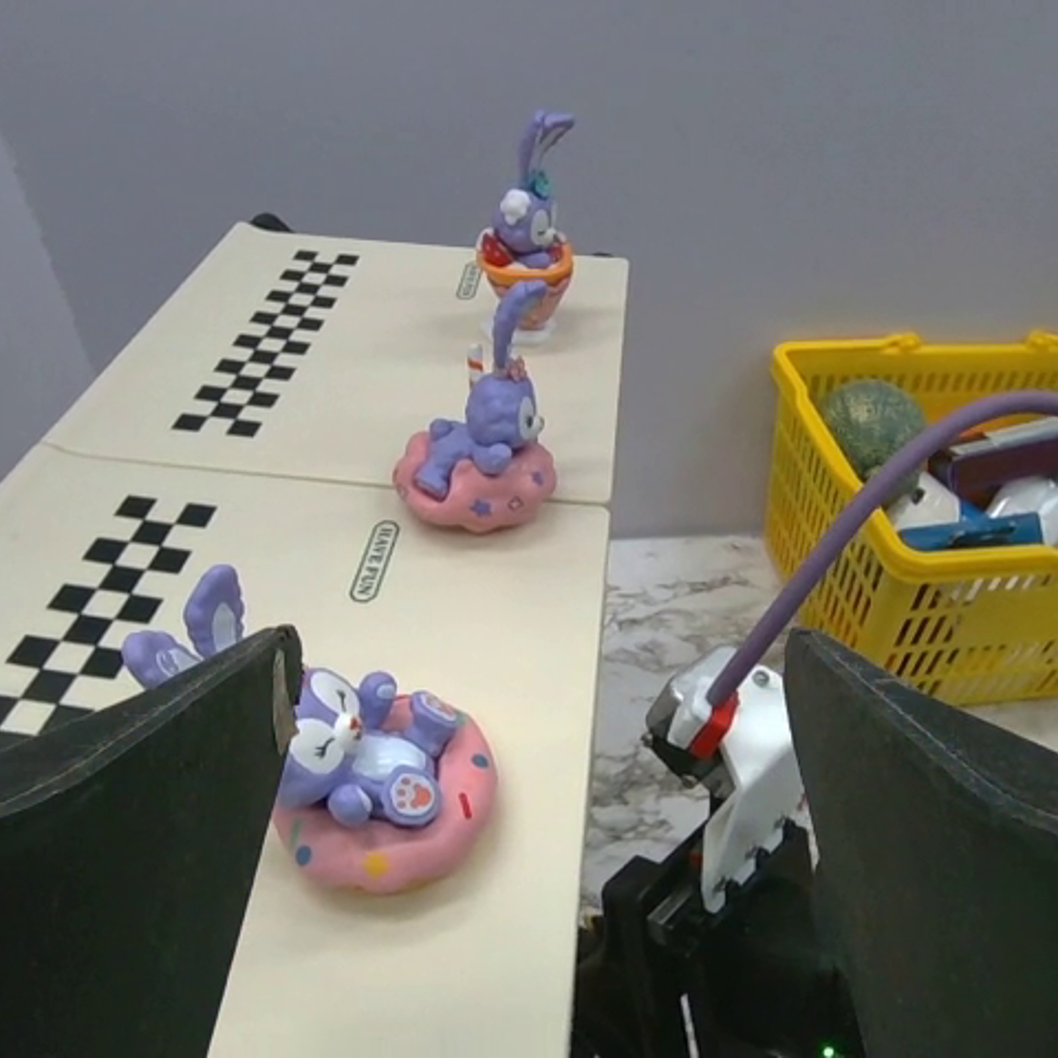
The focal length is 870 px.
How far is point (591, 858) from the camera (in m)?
0.70
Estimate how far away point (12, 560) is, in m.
0.32
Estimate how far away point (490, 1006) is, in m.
0.21
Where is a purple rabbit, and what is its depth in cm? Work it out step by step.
Location: (523, 225)
Endpoints: (521, 264), (541, 111)
Size in the image = sqrt((541 - 521)^2 + (264 - 111)^2) = 154 px
Physical size ≈ 7.1 cm
Depth = focal length * physical size / size in the image = 870 * 7.1 / 154 = 40.1 cm
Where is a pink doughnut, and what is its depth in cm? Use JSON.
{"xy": [382, 858], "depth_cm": 22.5}
